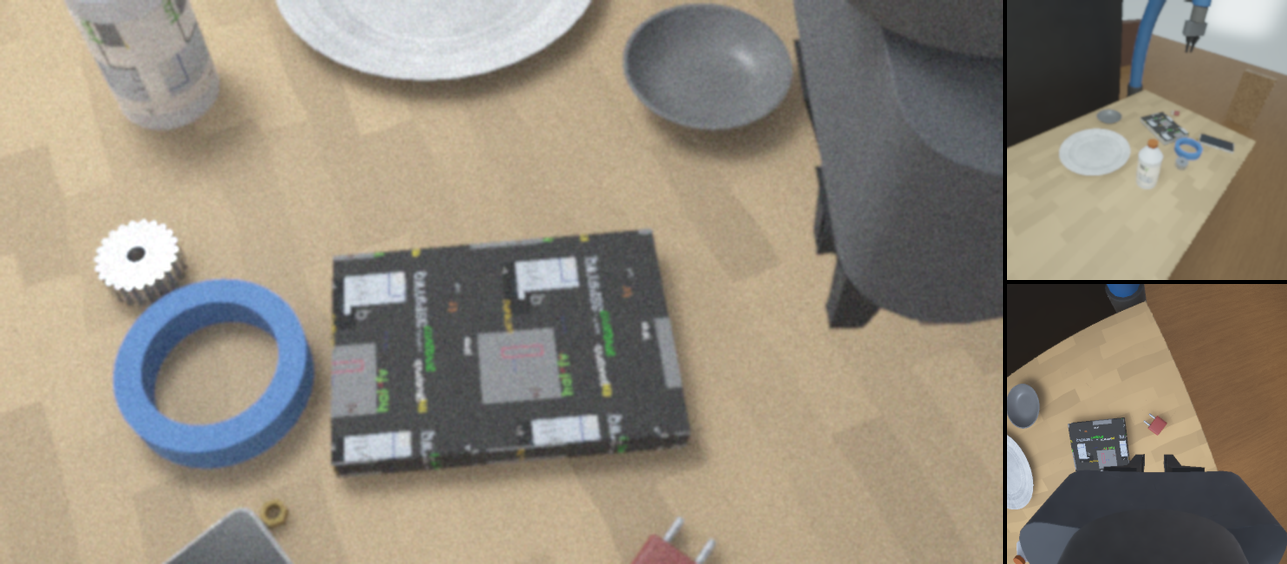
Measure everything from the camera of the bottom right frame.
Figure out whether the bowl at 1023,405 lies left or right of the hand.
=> Left.
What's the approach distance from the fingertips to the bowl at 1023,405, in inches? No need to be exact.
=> Approx. 11 in.
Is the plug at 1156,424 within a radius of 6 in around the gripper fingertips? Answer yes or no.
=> No.
